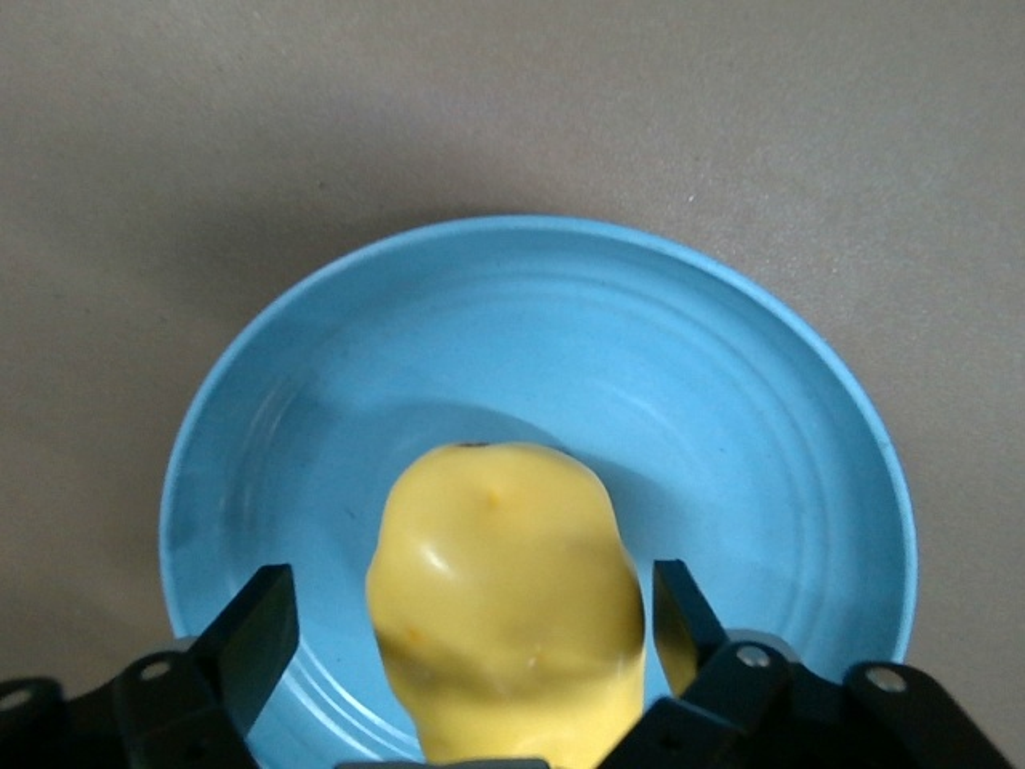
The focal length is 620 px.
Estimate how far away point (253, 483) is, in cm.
16.6
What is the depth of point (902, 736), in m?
0.09
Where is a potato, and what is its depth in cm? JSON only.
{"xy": [505, 617], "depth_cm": 13.1}
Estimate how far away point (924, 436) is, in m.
0.16
